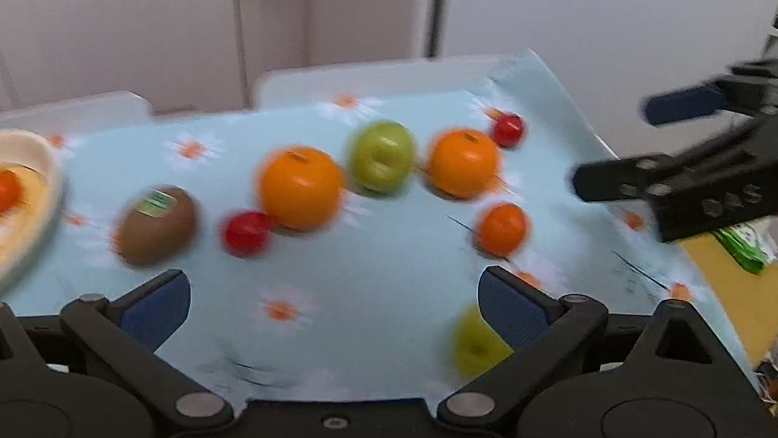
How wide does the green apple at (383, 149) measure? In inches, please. 1.9 in.
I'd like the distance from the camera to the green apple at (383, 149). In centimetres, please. 32.9 cm.
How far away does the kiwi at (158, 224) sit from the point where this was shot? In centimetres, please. 28.0 cm.
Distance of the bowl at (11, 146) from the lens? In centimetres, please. 35.2 cm.
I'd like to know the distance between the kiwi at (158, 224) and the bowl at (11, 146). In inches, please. 8.3 in.
